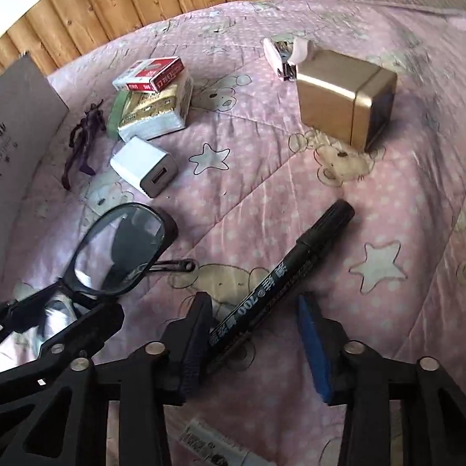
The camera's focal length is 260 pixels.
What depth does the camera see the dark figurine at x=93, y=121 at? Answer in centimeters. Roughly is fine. 21 centimeters.
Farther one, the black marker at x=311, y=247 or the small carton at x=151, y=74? The small carton.
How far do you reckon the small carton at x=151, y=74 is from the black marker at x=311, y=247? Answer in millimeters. 182 millimeters.
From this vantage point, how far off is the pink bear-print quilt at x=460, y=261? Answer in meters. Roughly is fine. 0.11 meters.
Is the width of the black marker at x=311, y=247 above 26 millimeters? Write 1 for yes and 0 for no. 0
